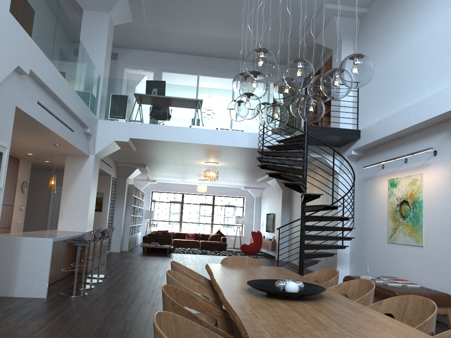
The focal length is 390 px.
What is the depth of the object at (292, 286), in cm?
285.6
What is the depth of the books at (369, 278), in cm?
666.2
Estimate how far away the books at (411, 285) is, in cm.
610.2
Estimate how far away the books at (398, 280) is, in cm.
642.9
